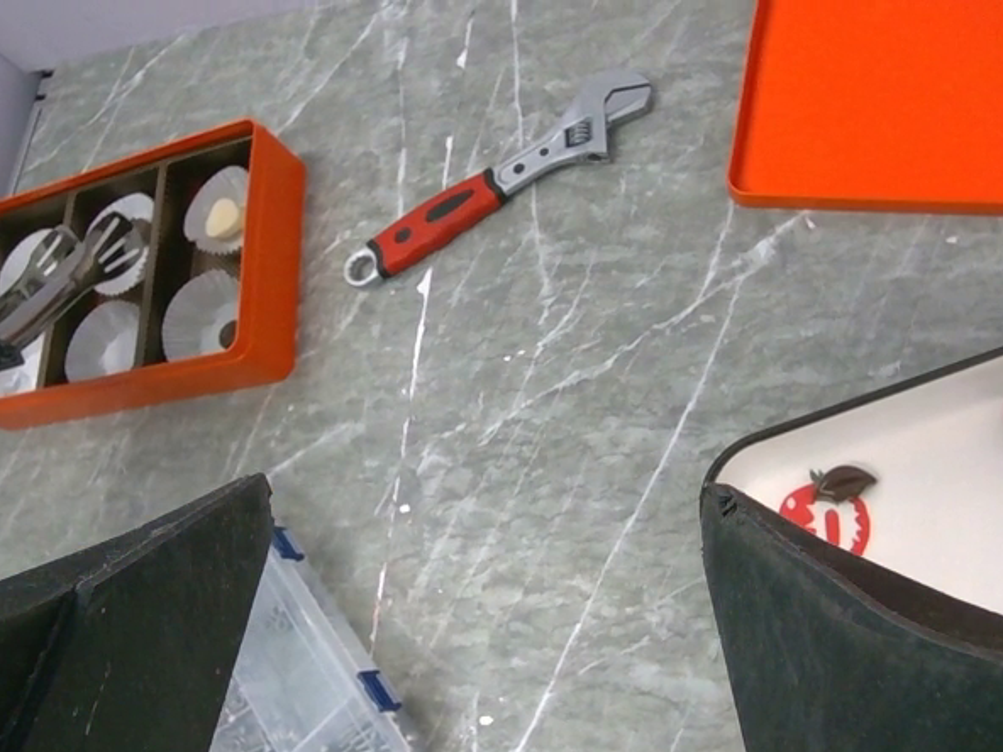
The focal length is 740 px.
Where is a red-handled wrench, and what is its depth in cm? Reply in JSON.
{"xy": [617, 94], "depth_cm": 50.9}
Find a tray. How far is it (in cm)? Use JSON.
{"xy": [941, 105], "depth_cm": 43.7}
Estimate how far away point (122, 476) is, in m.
0.591
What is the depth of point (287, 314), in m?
0.560
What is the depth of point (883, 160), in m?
0.440
